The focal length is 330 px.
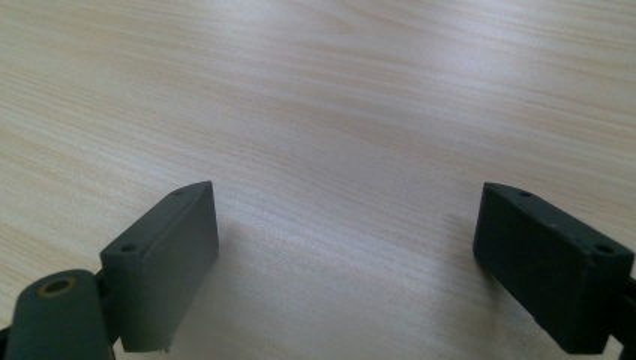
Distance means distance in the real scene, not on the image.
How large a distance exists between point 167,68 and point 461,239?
13.4cm

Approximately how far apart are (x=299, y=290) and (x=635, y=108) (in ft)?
0.486

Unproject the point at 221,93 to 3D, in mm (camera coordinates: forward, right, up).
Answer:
(133, -39, 35)

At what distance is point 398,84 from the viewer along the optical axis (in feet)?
0.443

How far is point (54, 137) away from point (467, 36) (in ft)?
0.583

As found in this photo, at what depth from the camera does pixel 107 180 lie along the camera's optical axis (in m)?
0.114

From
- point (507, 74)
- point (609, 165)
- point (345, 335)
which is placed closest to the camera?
point (345, 335)

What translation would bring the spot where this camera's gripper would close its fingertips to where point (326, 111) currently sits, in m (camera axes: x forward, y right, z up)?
(0.016, -0.005, 0.033)

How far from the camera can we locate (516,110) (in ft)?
0.420

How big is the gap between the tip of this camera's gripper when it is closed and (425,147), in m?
0.037

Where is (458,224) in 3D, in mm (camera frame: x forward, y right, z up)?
(105, 46, -15)

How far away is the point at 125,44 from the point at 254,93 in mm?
69

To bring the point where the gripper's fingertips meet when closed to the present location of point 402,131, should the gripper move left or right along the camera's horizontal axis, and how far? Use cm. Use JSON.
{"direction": "right", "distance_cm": 2.3}

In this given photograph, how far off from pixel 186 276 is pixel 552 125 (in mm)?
137

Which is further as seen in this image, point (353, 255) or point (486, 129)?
point (486, 129)

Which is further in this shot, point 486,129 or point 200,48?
point 200,48

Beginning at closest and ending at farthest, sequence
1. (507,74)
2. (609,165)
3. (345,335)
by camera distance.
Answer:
(345,335) < (609,165) < (507,74)

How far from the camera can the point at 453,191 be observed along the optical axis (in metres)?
0.111

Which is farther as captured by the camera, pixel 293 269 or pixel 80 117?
pixel 80 117

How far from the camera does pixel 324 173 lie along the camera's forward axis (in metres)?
0.115

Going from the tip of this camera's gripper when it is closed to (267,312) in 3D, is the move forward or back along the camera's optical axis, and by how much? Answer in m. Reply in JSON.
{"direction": "back", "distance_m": 0.020}

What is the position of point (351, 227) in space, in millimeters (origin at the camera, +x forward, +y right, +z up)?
(105, 11, -15)

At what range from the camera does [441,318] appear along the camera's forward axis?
0.301 ft

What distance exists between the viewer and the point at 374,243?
102 millimetres

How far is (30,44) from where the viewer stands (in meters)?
0.147

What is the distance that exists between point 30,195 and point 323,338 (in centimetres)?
10.9

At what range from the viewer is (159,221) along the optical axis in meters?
0.064
